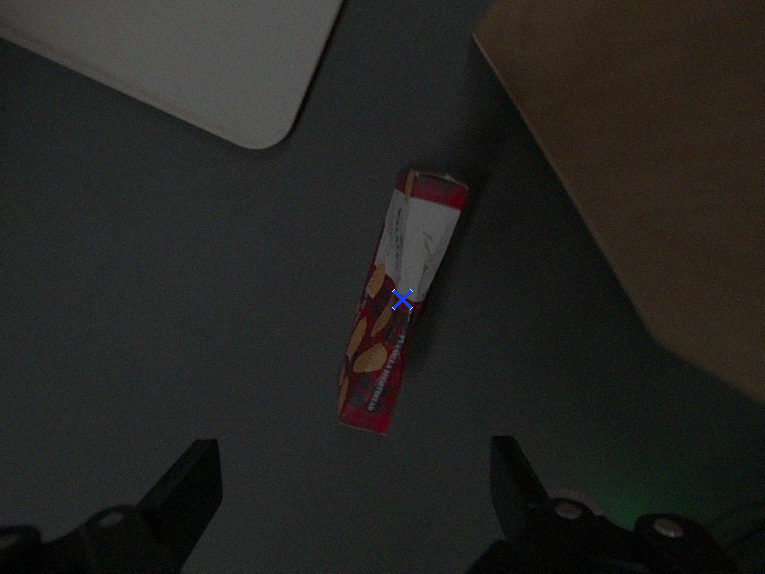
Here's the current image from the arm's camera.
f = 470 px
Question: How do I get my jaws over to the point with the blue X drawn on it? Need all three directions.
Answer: That's 2.5 centimetres right, 1.6 centimetres up and 19.0 centimetres forward.

